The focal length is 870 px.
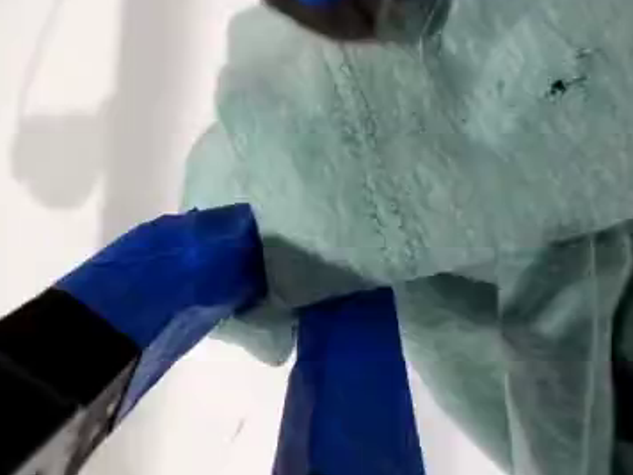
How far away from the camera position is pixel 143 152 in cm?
42.3

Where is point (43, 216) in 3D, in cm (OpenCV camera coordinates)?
(-14.4, -1.1, 46.3)

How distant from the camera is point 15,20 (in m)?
0.49

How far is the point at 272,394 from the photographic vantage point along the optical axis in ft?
1.16

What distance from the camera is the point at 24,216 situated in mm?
472

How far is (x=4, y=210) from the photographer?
1.587 feet

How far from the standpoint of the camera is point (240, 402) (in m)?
0.36

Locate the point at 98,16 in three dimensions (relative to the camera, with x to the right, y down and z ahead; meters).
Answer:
(-0.109, -0.110, 0.447)

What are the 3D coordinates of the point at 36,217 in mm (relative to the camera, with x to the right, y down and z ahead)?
(-149, -10, 466)

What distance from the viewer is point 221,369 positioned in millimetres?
371

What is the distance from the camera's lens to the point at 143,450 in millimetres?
396

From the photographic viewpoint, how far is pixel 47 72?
1.543 feet
